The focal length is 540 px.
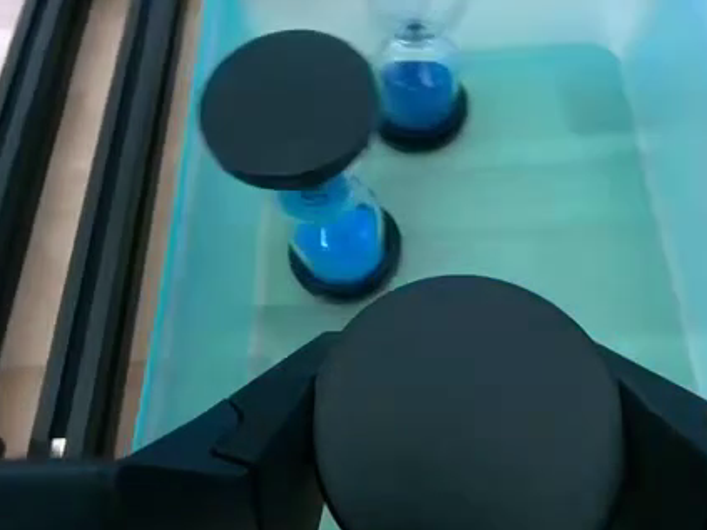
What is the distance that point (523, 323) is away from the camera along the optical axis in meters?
0.081

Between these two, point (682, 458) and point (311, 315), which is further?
point (311, 315)

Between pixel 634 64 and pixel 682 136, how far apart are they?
0.179ft

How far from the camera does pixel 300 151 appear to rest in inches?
5.27

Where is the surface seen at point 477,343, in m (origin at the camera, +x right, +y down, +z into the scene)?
(0.019, 0.012, 0.080)

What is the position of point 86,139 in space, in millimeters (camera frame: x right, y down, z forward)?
(-129, -61, 272)

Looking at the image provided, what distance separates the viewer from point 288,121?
0.450 ft

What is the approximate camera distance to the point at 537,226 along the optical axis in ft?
0.734

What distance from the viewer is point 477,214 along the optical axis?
0.752 ft

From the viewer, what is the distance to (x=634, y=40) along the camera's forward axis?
0.243m

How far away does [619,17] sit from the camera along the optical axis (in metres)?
0.239

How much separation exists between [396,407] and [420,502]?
0.043 feet

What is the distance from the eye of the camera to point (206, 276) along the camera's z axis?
20.5 cm

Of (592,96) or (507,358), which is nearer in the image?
(507,358)

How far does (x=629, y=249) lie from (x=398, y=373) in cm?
17.3

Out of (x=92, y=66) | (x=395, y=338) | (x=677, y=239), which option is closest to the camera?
(x=395, y=338)

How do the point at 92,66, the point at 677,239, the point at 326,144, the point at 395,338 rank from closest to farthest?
the point at 395,338 → the point at 326,144 → the point at 677,239 → the point at 92,66

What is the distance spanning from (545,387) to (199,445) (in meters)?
0.047

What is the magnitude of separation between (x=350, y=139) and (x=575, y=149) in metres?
0.144

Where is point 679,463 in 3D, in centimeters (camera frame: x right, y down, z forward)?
(4.0, 2.4, 6.3)

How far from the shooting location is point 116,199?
231mm

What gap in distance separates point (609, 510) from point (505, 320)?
29mm
